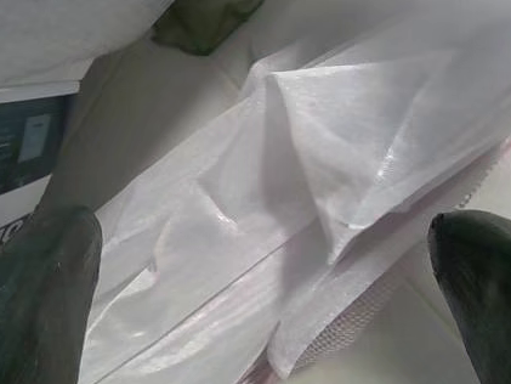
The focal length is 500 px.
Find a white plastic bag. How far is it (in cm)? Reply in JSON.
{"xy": [244, 247], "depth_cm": 34.4}
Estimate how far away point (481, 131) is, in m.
0.27
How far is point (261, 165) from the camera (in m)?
0.32
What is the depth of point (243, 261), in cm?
34.7
